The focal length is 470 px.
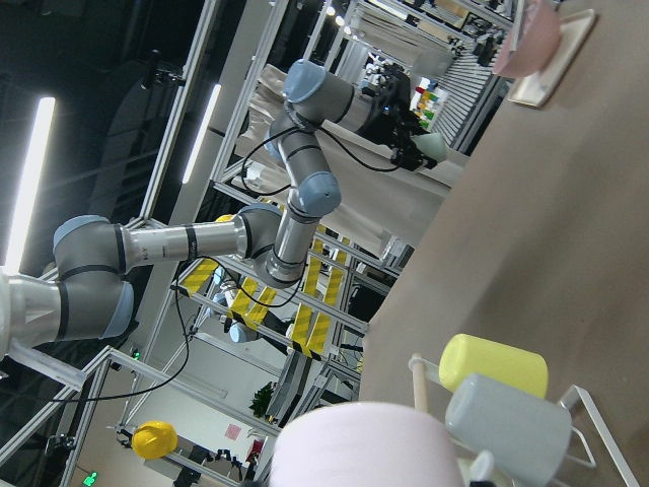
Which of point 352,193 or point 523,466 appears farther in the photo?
point 352,193

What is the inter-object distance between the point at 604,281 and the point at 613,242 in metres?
0.055

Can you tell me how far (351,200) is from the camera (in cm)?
218.2

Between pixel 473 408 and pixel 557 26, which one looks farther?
pixel 557 26

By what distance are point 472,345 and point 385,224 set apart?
1.755m

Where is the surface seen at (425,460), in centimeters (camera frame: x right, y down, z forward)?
(3.0, 6.5, 14.0)

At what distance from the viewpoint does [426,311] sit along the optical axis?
1167mm

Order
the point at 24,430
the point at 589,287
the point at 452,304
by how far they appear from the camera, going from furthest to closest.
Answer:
1. the point at 24,430
2. the point at 452,304
3. the point at 589,287

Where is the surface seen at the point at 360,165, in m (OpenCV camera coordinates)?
(0.154, -0.337, 2.075)

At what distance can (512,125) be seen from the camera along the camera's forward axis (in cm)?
120.7

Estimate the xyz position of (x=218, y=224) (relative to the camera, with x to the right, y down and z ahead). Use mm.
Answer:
(-261, -42, 1144)

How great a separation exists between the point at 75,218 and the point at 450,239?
906mm

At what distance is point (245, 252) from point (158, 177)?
65.1 cm

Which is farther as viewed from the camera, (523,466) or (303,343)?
(303,343)

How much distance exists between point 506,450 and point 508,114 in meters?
1.118

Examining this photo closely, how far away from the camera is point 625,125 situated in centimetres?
68.2

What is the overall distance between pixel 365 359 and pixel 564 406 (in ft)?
3.487

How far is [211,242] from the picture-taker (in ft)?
3.658

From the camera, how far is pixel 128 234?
3.359ft

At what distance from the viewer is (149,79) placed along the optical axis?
145.4cm

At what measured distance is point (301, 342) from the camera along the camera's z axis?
2.608m

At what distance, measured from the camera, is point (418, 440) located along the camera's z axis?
0.474 feet

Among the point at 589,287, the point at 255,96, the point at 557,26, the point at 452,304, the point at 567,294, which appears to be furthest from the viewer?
the point at 255,96
